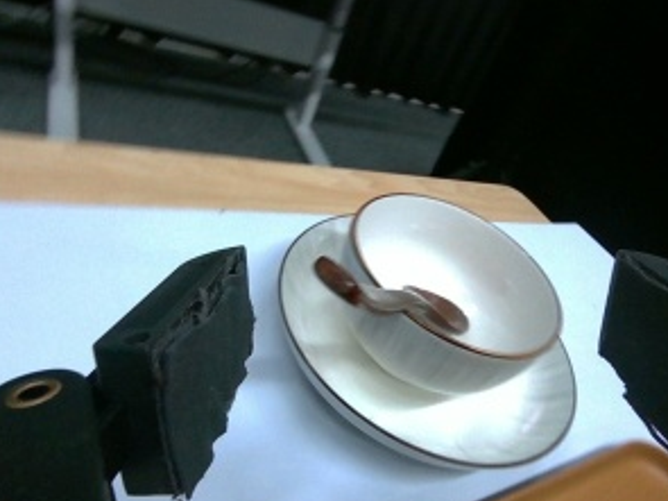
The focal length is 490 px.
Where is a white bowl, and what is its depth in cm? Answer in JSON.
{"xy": [424, 245], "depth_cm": 28.5}
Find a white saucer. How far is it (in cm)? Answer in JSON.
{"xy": [494, 427], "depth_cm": 25.8}
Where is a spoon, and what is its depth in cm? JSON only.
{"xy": [410, 300], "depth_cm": 20.7}
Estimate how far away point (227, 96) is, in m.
1.85
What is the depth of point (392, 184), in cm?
48.9
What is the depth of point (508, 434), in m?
0.25
